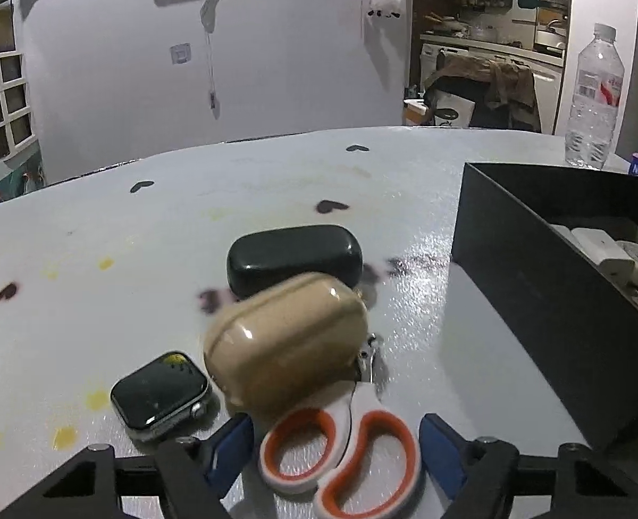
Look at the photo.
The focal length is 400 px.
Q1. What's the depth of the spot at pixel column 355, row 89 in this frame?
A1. About 114.1 centimeters.

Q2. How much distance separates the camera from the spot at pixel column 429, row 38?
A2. 271.7 centimeters from the camera.

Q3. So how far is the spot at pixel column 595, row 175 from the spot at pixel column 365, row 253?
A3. Roughly 19.9 centimeters in a straight line.

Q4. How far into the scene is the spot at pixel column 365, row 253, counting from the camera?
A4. 27.2 centimeters from the camera.

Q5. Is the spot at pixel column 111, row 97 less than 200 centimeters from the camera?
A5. Yes

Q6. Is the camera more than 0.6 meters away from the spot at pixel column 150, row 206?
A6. No

